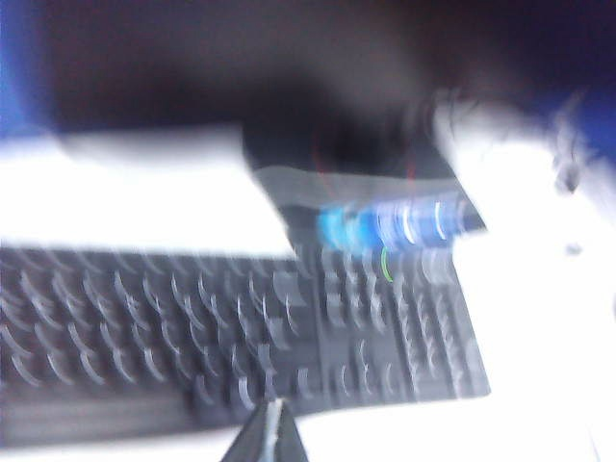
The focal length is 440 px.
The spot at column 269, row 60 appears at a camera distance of twenty-seven centimetres.
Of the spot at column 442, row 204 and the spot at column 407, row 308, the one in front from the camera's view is the spot at column 407, row 308.
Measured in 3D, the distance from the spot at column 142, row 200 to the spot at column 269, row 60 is nineteen centimetres.
